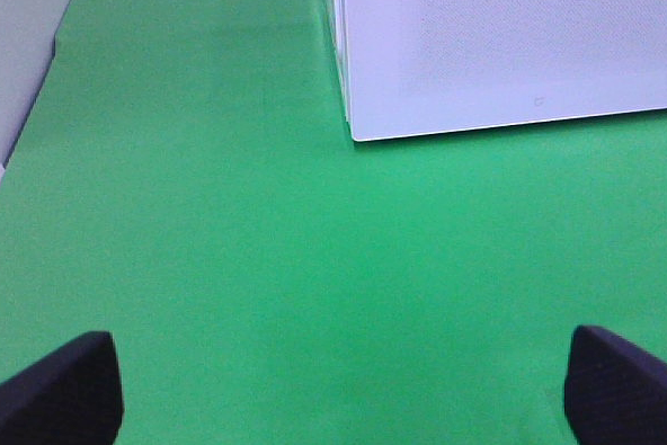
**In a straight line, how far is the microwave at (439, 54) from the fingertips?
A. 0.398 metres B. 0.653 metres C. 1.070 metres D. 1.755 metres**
A. 0.398 metres

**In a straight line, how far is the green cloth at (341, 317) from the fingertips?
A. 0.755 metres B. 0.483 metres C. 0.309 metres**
C. 0.309 metres

